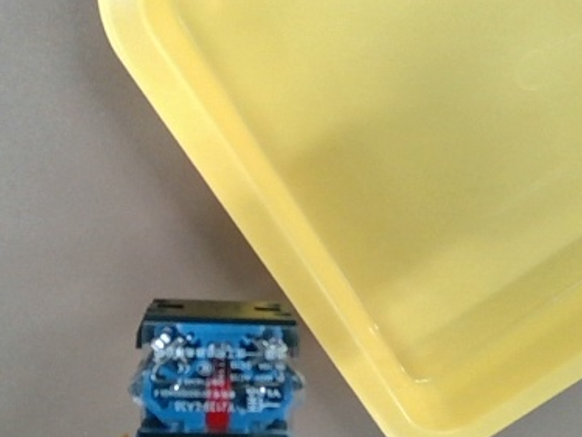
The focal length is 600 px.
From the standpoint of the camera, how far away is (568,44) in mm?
247

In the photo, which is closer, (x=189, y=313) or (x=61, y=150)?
(x=189, y=313)

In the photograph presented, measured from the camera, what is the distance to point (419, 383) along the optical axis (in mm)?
265

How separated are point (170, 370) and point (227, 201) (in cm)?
9.6

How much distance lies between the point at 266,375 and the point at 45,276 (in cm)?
13.6

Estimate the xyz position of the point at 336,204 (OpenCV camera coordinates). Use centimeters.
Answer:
(1.8, -0.5, 23.9)

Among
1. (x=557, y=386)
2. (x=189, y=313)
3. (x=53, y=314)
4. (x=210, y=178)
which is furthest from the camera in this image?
(x=557, y=386)

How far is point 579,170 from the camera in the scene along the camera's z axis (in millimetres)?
260

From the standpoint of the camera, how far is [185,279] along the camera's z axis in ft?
0.777

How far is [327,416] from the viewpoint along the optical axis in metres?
0.264

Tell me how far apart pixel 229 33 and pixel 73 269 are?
0.346ft

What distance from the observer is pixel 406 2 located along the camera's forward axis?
0.230 meters

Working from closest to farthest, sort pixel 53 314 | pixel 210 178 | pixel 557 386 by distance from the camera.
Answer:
pixel 210 178
pixel 53 314
pixel 557 386

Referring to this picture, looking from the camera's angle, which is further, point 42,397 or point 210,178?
point 42,397

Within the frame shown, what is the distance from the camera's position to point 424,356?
26.3 cm

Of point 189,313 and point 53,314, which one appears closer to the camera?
point 189,313

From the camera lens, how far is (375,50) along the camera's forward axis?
231mm

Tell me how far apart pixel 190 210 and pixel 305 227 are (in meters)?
0.045

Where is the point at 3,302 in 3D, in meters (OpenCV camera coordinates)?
(-0.111, 0.032, 0.224)

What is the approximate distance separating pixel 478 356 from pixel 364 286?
64mm

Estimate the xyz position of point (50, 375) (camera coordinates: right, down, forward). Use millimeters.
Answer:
(-97, 63, 234)

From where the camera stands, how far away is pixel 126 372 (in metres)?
0.241

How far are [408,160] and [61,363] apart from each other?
6.31 inches
